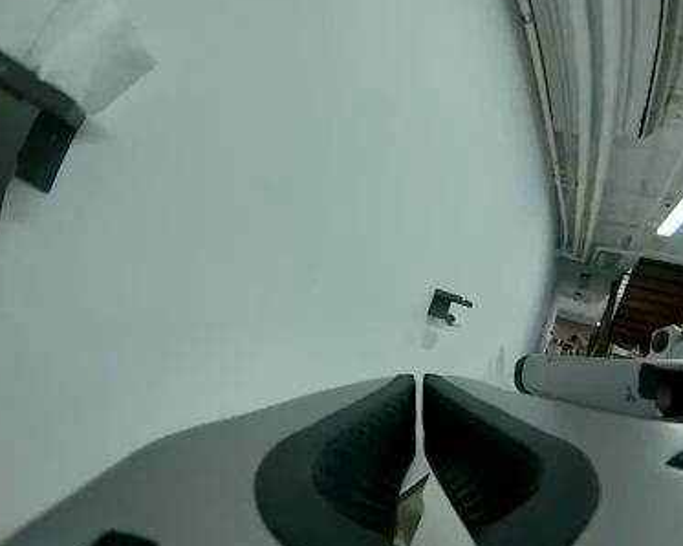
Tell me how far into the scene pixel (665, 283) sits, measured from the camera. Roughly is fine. 244 cm
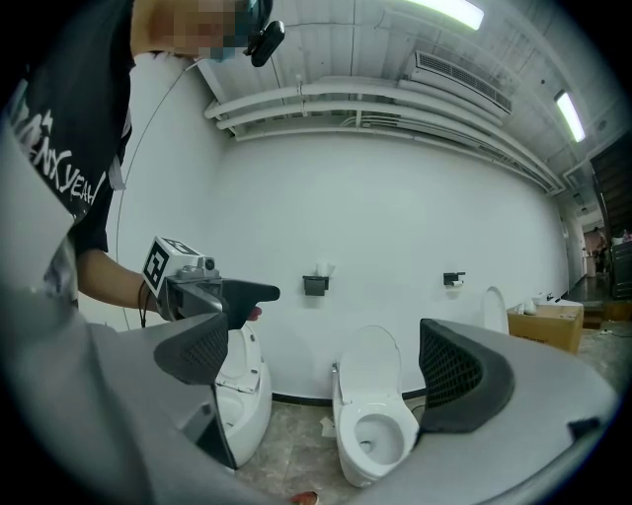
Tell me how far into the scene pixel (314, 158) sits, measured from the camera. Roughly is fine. 135 cm
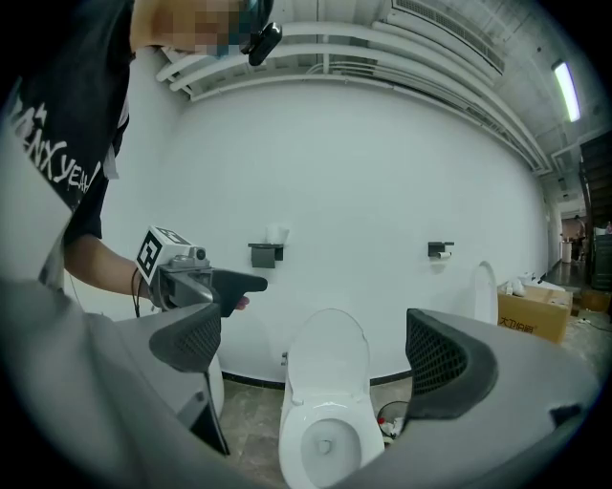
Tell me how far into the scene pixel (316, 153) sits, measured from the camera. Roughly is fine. 89 cm
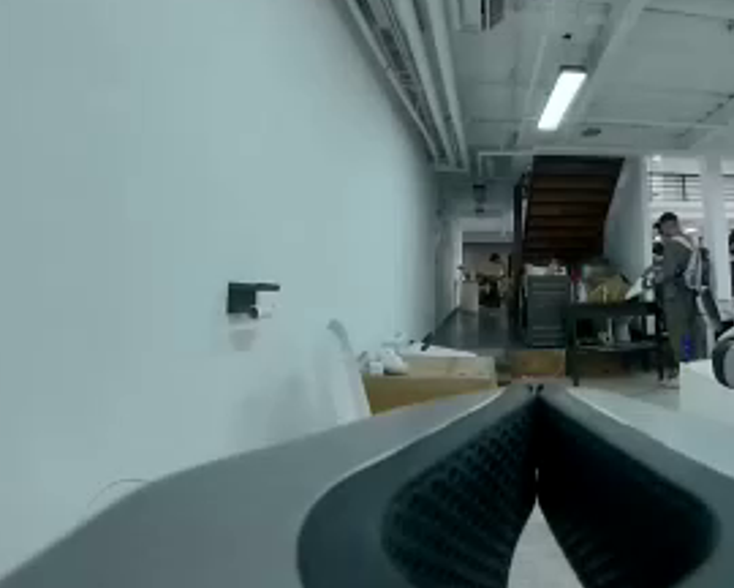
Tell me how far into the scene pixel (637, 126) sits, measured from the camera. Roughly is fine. 361 cm
